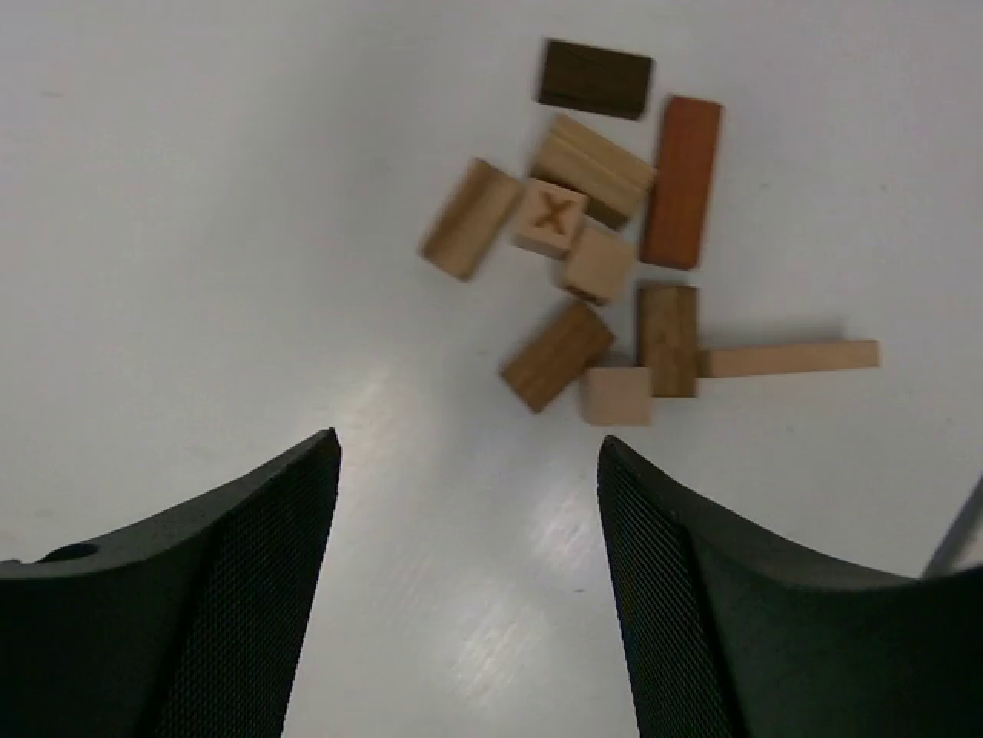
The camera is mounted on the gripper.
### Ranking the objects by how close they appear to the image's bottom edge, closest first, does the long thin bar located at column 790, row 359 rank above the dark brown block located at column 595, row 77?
yes

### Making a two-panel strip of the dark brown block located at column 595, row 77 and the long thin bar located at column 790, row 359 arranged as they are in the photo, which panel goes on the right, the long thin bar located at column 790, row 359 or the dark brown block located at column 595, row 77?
the long thin bar

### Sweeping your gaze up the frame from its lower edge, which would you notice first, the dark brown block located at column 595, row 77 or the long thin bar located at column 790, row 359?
the long thin bar

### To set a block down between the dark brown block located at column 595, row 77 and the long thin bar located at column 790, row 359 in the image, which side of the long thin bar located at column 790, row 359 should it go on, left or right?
left

